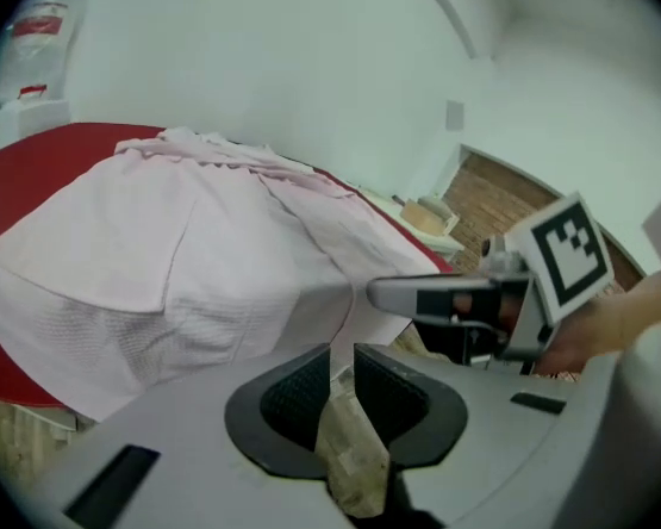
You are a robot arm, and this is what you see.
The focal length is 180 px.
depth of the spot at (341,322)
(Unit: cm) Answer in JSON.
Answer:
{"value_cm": 20.3}
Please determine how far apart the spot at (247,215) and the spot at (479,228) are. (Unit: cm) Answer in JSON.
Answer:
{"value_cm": 148.9}
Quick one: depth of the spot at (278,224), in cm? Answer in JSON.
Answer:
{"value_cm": 20.6}
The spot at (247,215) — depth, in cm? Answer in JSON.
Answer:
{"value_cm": 19.4}
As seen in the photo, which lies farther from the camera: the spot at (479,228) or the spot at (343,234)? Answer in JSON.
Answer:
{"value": "spot at (479,228)"}
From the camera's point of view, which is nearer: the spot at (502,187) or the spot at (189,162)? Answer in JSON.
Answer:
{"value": "spot at (189,162)"}
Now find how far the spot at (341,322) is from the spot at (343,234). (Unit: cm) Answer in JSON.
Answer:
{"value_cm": 12.2}
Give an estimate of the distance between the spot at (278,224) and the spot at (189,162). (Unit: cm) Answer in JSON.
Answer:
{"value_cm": 21.9}
